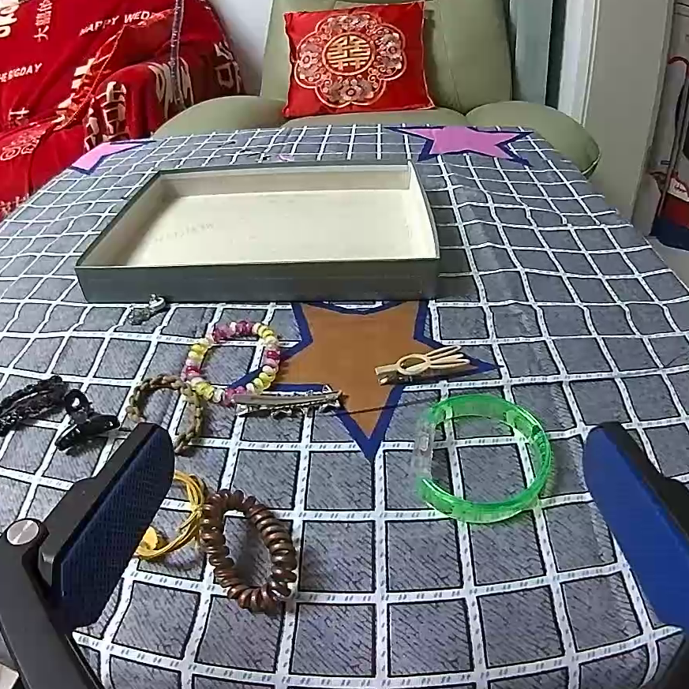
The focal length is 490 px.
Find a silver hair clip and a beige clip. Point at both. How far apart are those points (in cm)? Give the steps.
Silver hair clip: at (287, 402), depth: about 27.4 cm
Beige clip: at (425, 365), depth: about 29.3 cm
Difference across the image: about 8.4 cm
Depth difference = 29.3 - 27.4 = 1.9 cm
Total distance = sqrt(difference across the image^2 + depth difference^2) = sqrt(8.4^2 + 1.9^2) = 8.6 cm
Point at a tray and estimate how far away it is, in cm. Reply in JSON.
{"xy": [263, 225], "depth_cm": 46.2}
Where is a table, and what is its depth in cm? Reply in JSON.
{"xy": [627, 304], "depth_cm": 36.5}
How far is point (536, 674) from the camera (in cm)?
14.5
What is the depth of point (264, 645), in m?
0.161
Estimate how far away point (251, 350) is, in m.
0.321
